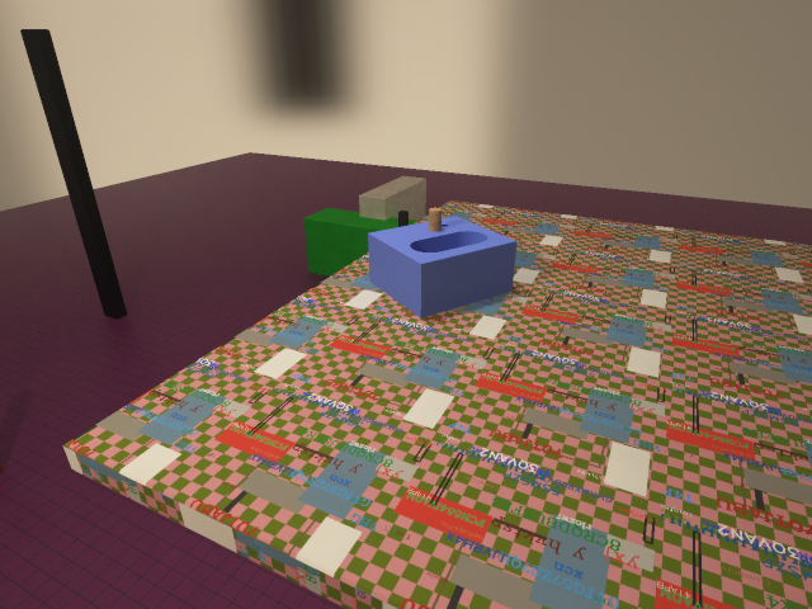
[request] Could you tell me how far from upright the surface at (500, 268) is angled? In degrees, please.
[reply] about 0°
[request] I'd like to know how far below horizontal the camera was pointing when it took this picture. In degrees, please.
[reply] about 26°
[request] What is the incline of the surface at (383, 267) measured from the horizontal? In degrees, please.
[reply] about 90°
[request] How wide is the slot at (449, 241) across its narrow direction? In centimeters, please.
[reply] about 5.0cm
